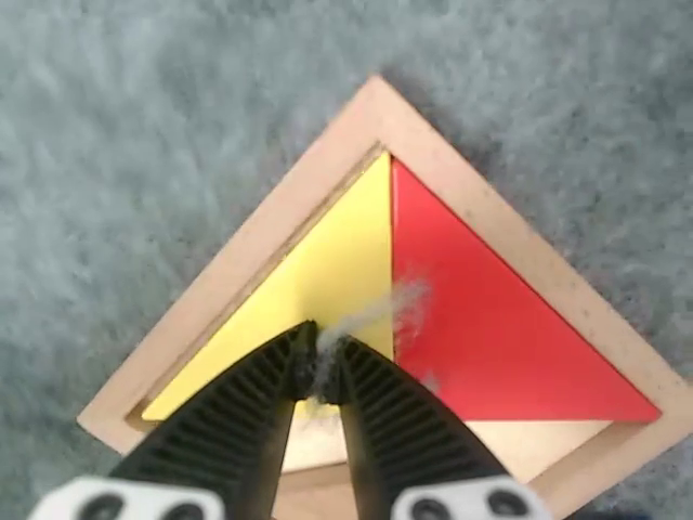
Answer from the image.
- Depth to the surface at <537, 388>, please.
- 13.1 centimetres.
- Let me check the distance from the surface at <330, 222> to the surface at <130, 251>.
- 5.4 centimetres.
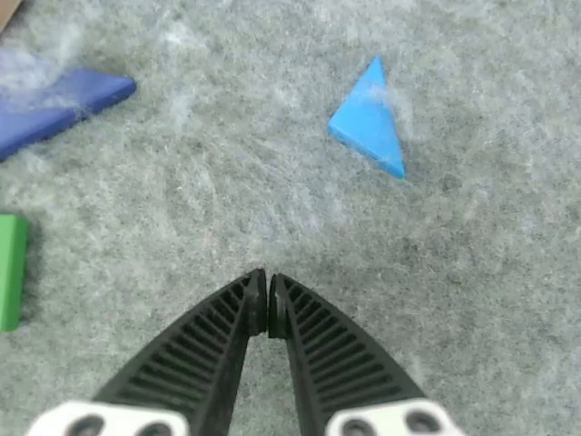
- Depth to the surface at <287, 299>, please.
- 11.9 centimetres.
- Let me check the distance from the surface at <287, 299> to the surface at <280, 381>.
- 4.4 centimetres.
